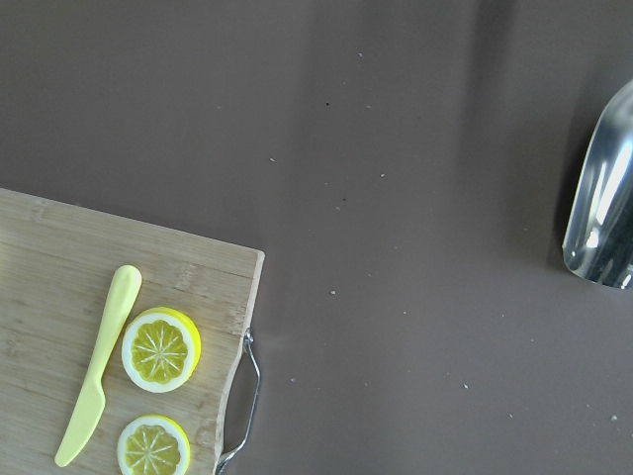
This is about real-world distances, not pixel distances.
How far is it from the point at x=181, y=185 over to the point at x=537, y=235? 27.1 centimeters
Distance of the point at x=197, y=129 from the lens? 36.2 centimeters
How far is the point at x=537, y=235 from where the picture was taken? 32.6 centimeters
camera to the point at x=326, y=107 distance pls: 34.7 centimeters
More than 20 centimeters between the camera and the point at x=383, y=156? yes
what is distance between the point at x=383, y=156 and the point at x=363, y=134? 2.3 centimeters
